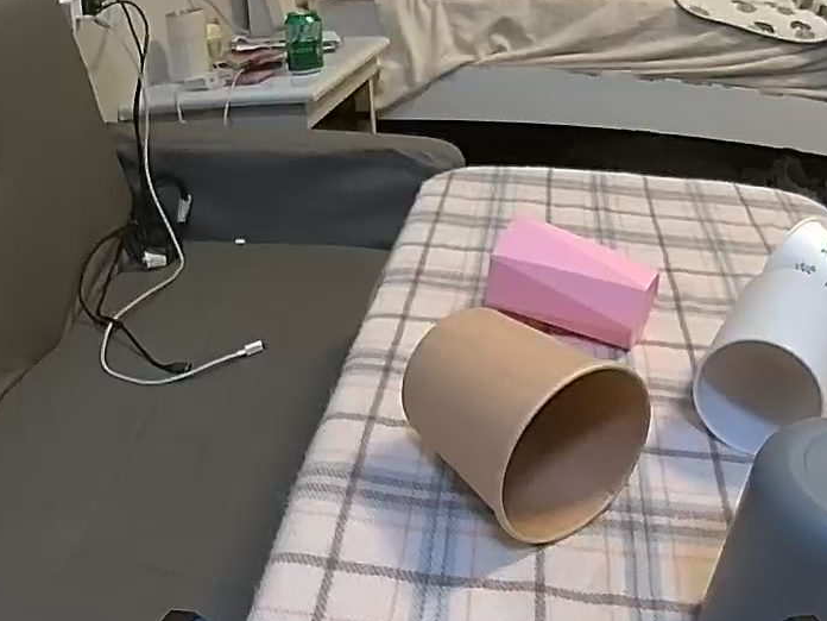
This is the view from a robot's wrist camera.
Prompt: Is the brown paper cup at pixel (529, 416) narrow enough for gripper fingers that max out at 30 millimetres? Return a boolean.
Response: False

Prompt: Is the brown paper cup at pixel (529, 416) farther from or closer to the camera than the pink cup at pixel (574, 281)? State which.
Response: Closer

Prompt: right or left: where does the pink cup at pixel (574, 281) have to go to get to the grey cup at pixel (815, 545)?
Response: Right

